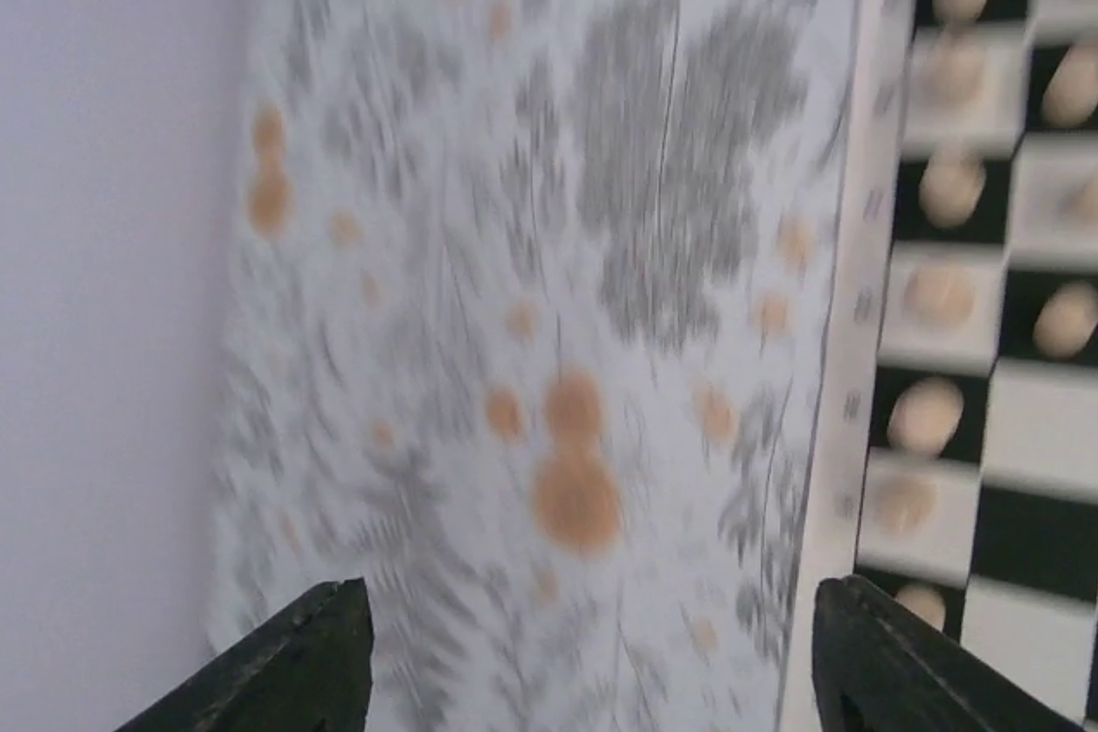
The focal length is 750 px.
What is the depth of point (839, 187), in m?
0.279
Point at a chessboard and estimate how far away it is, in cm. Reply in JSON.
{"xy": [1059, 462], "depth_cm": 24.2}
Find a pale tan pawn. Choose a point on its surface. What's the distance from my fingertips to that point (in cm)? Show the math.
Where the fingertips would meet: pixel (589, 618), depth ≈ 9.5 cm
Pale tan pawn: pixel (1069, 319), depth ≈ 24.0 cm
Ahead = object depth - fingertip depth = 24.0 - 9.5 = 14.5 cm
Right of the fingertips ≈ 15.8 cm
Down from the fingertips ≈ -4.3 cm
Total distance = √(ahead² + right² + down²) = √(14.5² + 15.8² + (-4.3)²) = 21.9 cm
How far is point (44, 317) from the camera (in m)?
0.381
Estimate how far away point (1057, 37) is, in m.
0.243
